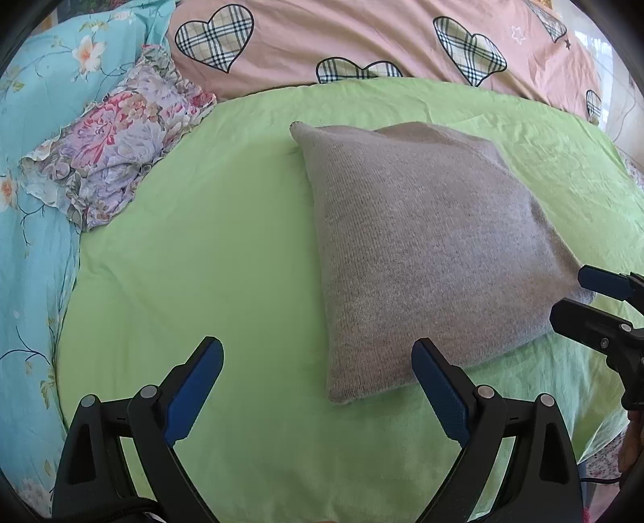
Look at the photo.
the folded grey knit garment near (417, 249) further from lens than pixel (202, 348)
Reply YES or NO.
YES.
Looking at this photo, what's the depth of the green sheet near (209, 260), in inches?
About 9 inches.
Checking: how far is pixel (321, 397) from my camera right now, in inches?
Close to 5 inches.
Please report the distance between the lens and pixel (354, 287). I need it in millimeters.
139 millimeters from the camera.
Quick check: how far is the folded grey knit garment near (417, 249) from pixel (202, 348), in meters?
Estimated: 0.13 meters.
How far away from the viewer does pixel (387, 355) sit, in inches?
About 5 inches.
